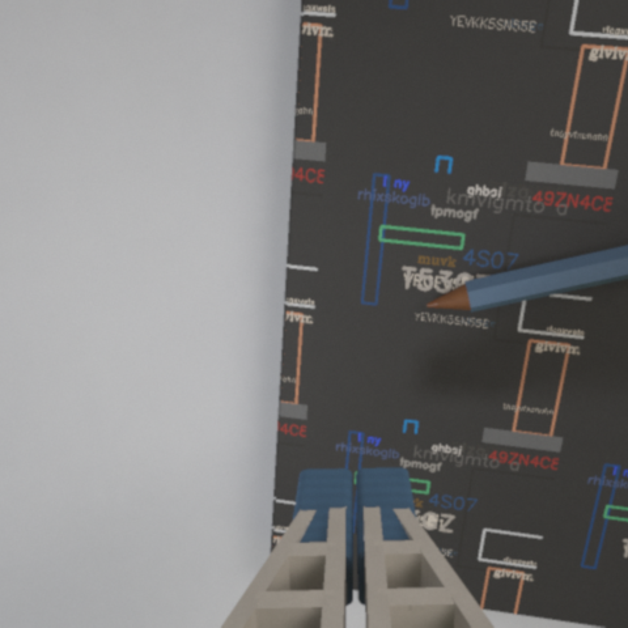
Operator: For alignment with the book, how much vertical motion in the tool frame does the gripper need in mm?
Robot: 60 up
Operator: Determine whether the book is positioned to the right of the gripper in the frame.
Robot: yep
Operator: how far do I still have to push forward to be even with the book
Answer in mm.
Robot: 40
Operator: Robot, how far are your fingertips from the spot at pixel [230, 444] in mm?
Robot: 73
